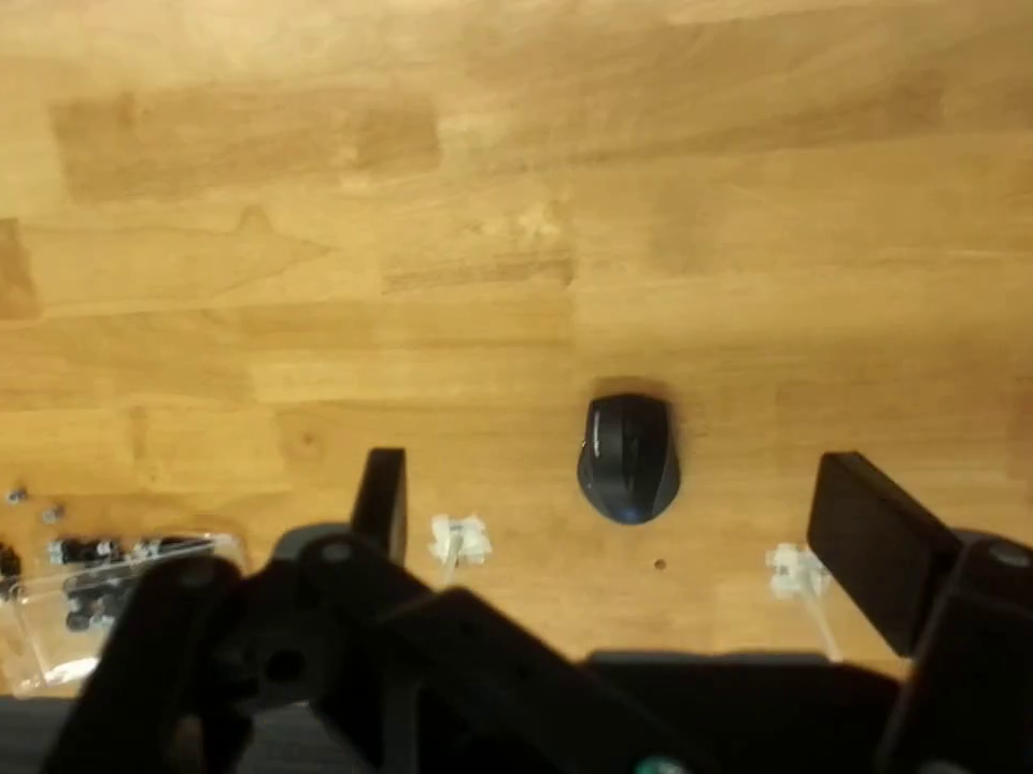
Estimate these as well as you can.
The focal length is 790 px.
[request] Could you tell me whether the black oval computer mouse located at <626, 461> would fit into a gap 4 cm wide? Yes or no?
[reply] no
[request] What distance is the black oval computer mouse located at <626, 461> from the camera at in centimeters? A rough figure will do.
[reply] 54
